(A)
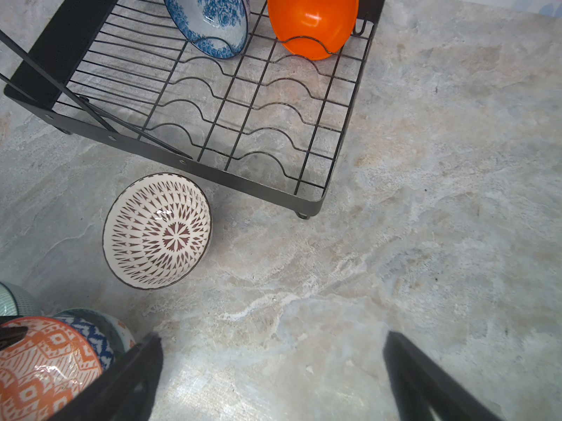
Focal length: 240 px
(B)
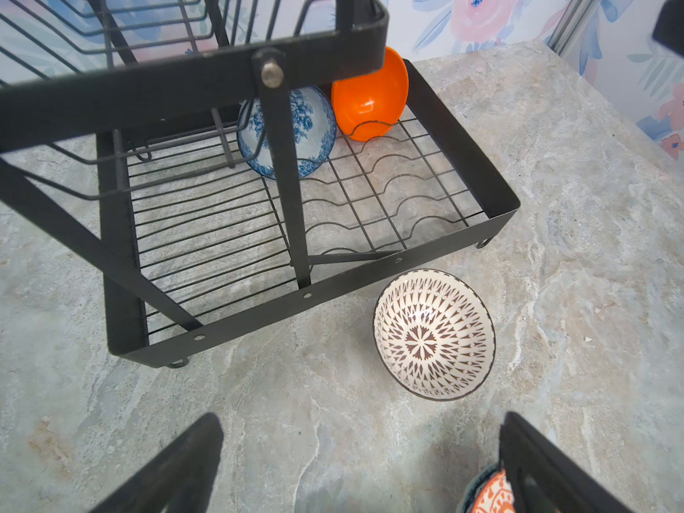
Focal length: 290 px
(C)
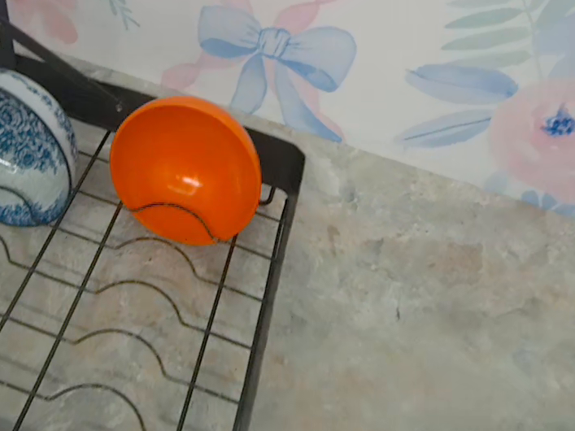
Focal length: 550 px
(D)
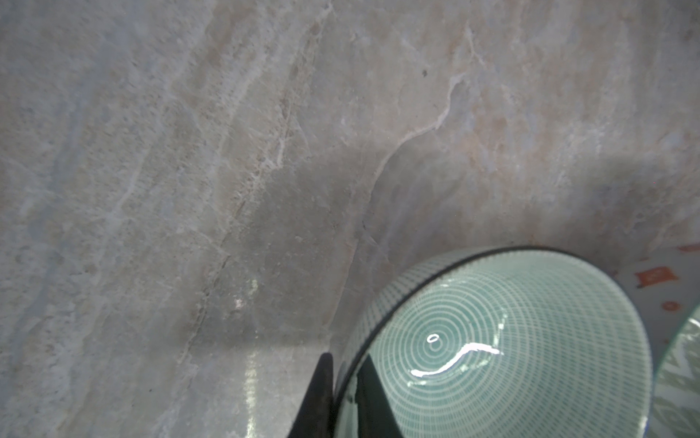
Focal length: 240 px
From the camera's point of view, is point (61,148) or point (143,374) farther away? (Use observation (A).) point (61,148)
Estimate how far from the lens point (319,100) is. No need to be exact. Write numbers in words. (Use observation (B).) thirty-five centimetres
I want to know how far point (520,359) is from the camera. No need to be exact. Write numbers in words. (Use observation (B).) thirty centimetres
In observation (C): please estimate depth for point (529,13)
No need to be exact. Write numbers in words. forty-three centimetres
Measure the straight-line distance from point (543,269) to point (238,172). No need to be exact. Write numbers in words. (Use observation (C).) twenty-nine centimetres
